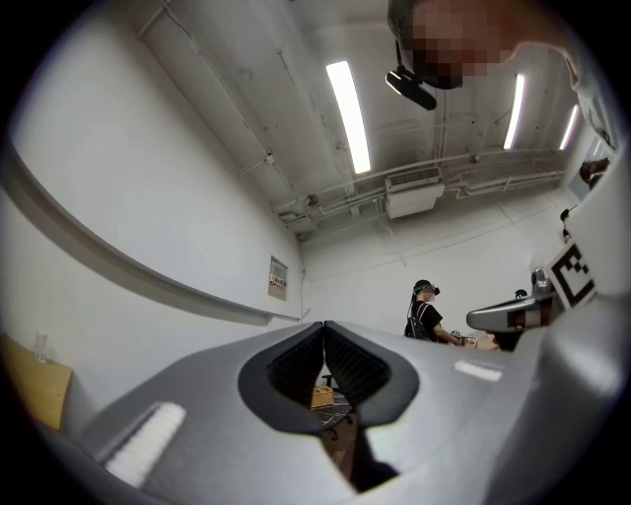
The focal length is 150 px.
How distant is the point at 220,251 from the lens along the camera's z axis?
3.818 feet

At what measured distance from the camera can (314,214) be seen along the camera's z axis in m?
2.52

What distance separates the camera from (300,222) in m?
2.60

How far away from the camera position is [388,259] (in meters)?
2.25

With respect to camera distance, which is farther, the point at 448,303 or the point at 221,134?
the point at 448,303

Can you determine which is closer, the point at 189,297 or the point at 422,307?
the point at 189,297

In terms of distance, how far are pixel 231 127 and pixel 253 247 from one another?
1.43m

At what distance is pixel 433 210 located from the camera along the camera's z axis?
7.623 feet

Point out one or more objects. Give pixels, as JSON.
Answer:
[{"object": "box", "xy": [321, 396]}]

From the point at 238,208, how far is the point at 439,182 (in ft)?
9.36

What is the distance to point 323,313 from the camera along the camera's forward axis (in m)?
2.21

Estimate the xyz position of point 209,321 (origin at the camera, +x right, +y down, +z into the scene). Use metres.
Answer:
(-0.895, 0.599, 1.004)

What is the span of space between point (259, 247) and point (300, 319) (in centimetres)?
129.4

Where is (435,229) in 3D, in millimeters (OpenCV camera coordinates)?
(2053, -349, 2159)

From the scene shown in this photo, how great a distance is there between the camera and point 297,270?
8.351 feet

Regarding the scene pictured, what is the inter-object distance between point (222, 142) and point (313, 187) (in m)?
1.44

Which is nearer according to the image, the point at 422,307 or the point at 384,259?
the point at 422,307

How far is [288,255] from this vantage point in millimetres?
2397
